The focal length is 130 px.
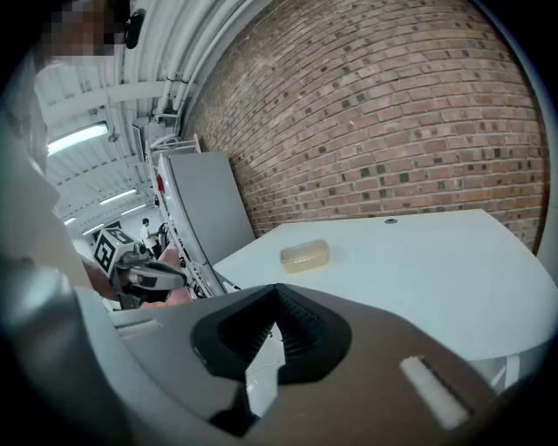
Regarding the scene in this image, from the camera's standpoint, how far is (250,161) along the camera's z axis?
3.274ft

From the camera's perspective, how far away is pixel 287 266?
0.39 metres

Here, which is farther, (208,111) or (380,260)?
(208,111)

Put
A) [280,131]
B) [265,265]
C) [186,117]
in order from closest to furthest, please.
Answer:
[265,265] → [280,131] → [186,117]

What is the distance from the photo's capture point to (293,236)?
70.8cm

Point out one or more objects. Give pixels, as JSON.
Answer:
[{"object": "box", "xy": [303, 255]}]

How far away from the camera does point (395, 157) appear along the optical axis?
1.446 feet

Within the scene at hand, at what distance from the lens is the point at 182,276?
205mm

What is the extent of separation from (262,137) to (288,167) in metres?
0.30

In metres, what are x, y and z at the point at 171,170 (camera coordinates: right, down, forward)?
(-0.736, -0.344, 0.714)

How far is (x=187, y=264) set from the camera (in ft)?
3.85

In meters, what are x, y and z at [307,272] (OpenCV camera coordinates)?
(0.086, 0.160, 0.389)

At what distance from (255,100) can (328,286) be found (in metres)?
1.16

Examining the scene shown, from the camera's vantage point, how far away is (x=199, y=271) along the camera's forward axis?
39.97 inches

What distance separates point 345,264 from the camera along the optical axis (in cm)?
36.0

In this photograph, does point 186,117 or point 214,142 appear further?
point 186,117

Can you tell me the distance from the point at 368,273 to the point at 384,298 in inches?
3.55

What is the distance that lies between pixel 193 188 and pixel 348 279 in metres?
1.03
